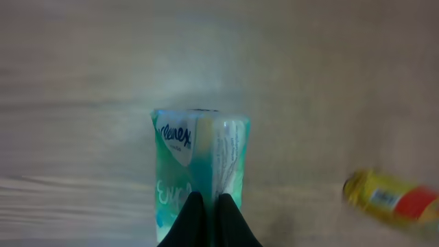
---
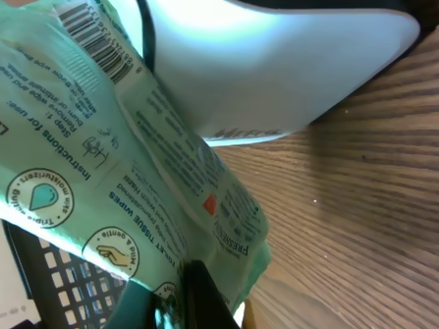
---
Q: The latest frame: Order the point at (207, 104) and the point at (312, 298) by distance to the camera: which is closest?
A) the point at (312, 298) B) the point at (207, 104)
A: B
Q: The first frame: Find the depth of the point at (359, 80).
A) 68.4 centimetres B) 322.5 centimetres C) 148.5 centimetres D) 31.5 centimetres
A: D
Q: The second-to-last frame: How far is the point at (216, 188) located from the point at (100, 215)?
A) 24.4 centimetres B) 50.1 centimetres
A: A
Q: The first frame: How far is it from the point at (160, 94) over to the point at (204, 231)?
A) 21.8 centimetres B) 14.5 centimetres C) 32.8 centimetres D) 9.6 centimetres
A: A
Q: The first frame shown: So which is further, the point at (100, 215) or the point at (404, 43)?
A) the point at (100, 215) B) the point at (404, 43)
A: B
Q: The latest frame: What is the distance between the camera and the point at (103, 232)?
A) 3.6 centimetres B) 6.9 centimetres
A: B
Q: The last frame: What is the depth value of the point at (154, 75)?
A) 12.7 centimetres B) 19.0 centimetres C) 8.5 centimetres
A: C
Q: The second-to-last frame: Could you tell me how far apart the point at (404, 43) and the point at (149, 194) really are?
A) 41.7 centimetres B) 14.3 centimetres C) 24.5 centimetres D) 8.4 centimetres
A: A
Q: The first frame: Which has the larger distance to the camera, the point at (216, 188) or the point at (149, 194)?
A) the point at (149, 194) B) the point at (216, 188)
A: A
